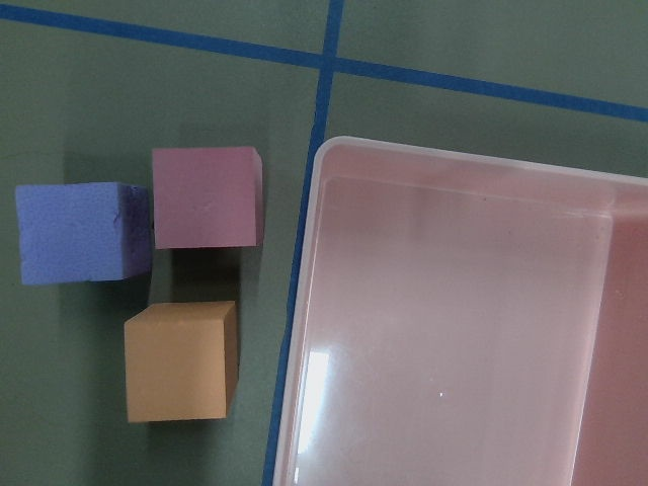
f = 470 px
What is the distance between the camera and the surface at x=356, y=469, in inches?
14.0

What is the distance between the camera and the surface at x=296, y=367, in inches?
9.9

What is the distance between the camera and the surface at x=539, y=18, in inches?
13.6

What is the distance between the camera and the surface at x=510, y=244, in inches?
13.9

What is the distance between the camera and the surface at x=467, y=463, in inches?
14.2

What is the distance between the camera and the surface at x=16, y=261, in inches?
13.0

